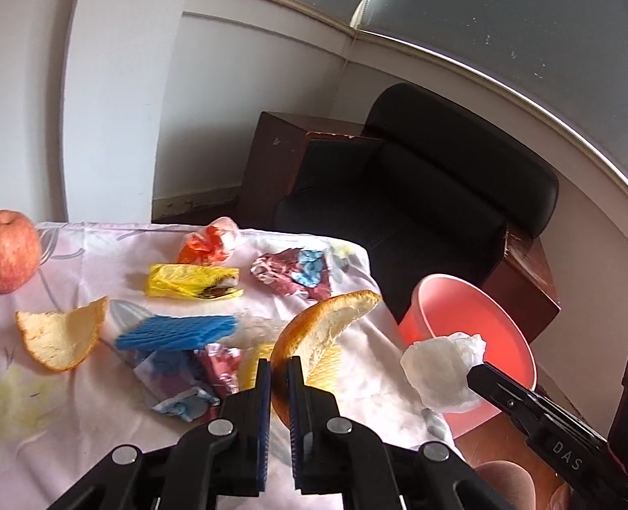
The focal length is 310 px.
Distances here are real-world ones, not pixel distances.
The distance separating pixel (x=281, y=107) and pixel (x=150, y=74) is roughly 80 cm.
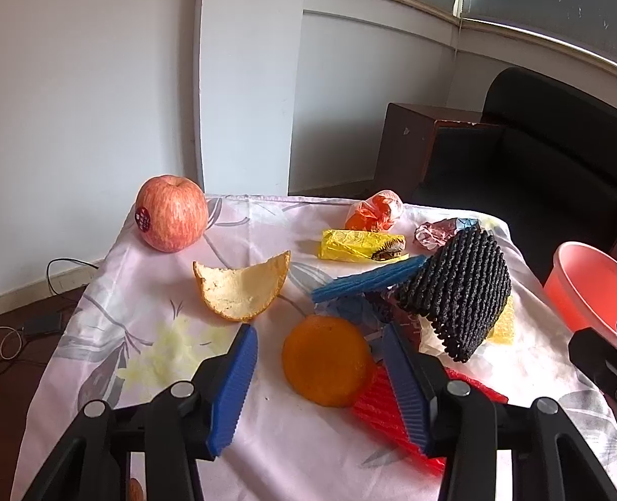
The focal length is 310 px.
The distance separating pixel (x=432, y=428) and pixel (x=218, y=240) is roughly 31 cm.
